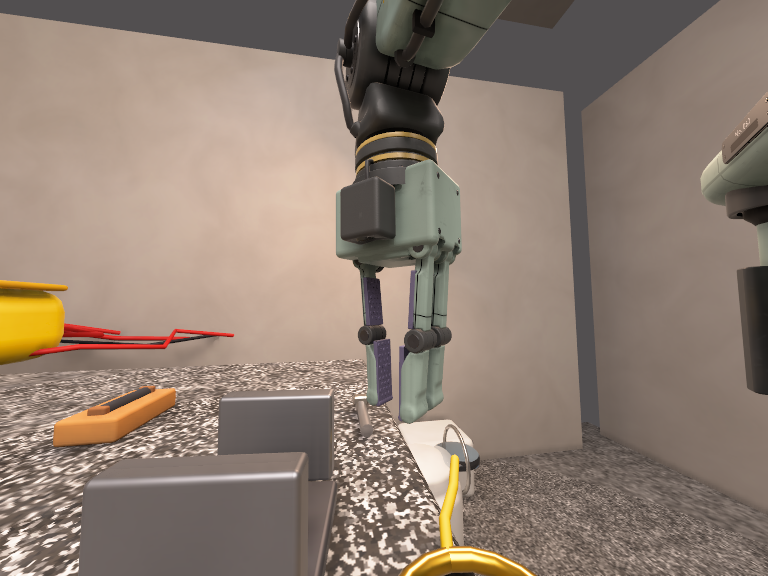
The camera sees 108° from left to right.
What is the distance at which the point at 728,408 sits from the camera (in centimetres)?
135.1

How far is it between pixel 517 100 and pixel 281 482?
2445 mm

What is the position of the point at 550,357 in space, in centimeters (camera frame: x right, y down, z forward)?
(108.9, 45.5, 181.2)

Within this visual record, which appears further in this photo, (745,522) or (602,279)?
(602,279)

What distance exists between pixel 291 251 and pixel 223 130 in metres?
0.776

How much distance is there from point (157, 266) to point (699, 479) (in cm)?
306.6

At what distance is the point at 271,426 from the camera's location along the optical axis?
0.643 ft

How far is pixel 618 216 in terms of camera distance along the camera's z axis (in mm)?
1880

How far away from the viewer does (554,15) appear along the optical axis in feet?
6.797

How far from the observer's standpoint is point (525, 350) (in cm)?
178.4

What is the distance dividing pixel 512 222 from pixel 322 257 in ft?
4.112

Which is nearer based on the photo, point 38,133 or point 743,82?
point 743,82

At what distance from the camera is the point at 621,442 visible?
6.093 ft

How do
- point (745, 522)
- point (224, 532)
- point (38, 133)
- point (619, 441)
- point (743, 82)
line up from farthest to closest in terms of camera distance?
1. point (619, 441)
2. point (38, 133)
3. point (743, 82)
4. point (745, 522)
5. point (224, 532)

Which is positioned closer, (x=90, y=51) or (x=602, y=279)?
(x=90, y=51)

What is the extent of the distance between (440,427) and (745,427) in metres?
1.404

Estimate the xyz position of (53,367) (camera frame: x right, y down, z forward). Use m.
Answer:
(-1.611, 0.387, 1.349)

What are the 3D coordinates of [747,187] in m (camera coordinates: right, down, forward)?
(0.486, -0.134, 0.370)

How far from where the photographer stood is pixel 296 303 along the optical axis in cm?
156.3

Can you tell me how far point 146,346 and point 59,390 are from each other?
0.536m

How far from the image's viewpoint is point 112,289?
1.414 meters

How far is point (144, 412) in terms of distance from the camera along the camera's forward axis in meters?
0.381

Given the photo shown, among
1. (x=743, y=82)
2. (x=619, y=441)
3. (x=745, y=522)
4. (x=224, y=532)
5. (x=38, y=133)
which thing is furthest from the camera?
(x=619, y=441)
